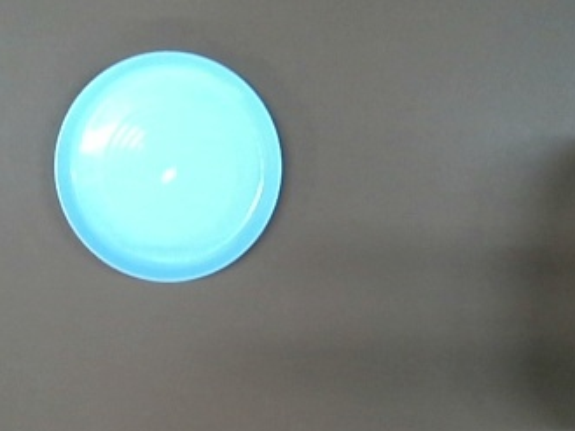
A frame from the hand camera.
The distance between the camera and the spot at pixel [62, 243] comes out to 559 mm.
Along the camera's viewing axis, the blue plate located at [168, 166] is 563 mm out.
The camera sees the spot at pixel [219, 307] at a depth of 579 mm.
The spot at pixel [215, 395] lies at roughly 582 mm from the camera.
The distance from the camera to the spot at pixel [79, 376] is 566 mm.
